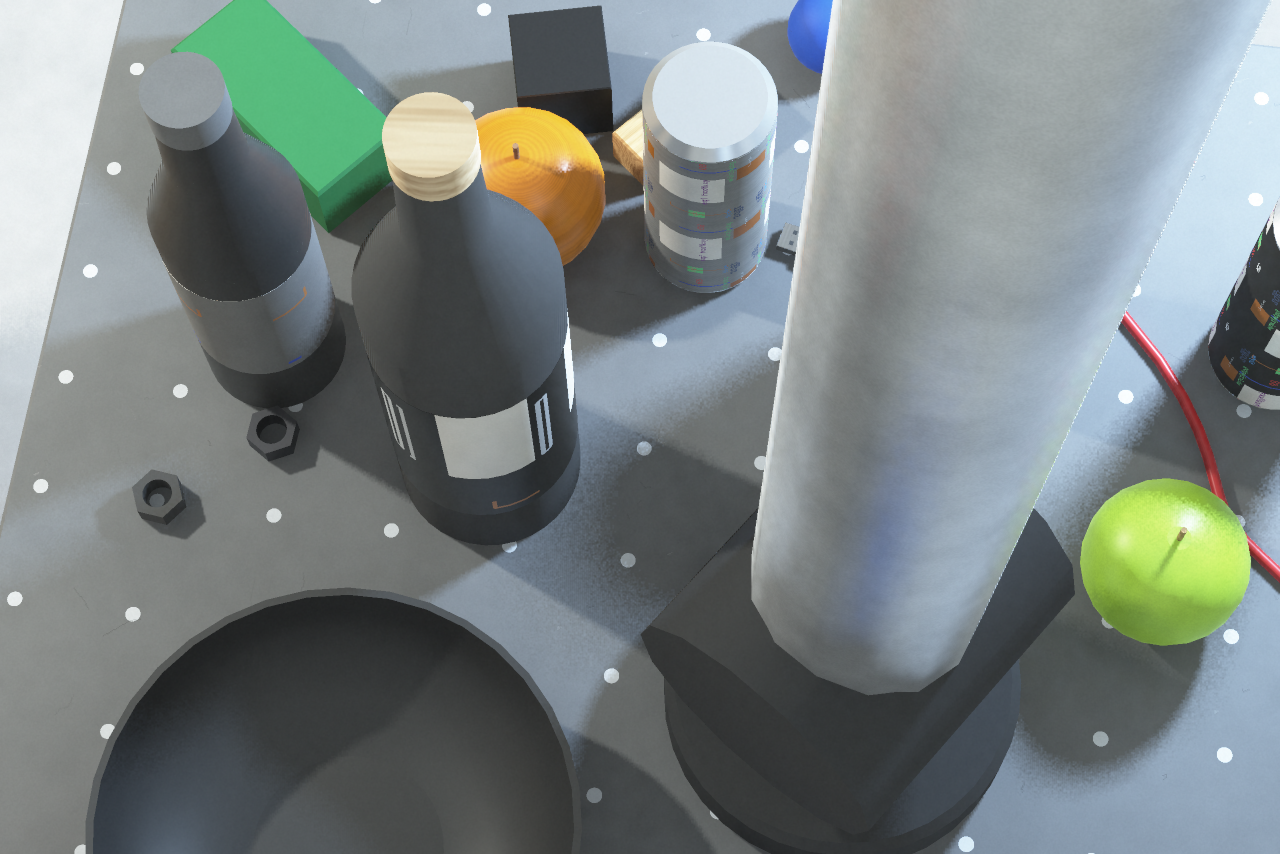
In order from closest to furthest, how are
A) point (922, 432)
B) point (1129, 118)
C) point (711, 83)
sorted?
point (1129, 118)
point (922, 432)
point (711, 83)

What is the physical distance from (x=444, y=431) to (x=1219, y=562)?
0.310 m

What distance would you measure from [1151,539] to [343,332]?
35.1 cm

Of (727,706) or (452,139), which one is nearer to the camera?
(452,139)

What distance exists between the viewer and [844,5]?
497 mm

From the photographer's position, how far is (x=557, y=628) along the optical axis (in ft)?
3.473

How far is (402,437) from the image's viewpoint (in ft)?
3.225

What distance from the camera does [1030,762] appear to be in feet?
3.402

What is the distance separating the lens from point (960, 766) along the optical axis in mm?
1001

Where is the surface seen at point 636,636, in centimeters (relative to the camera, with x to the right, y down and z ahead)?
(-0.1, 8.7, 105.7)

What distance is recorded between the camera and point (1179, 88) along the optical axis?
1.529 feet

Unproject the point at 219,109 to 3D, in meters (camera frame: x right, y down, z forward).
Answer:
(-0.146, -0.110, 0.887)

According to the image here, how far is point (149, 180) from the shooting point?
3.717 feet

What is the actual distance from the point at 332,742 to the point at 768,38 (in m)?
0.373

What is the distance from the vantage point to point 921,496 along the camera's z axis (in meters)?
0.678

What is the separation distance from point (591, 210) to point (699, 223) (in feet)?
0.186

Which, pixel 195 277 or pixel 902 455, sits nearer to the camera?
pixel 902 455
